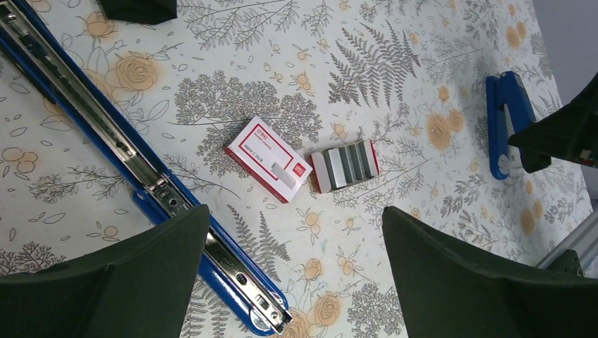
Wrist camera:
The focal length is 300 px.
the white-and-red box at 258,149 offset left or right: 1.3 inches to the left.
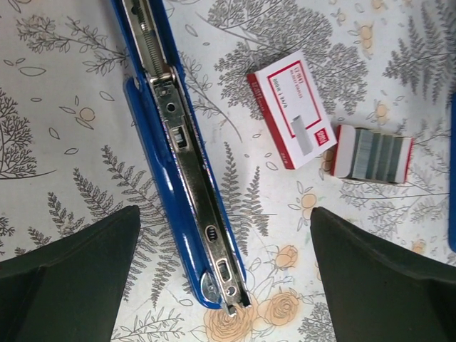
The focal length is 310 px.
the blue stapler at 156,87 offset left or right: 1.4 inches to the left.
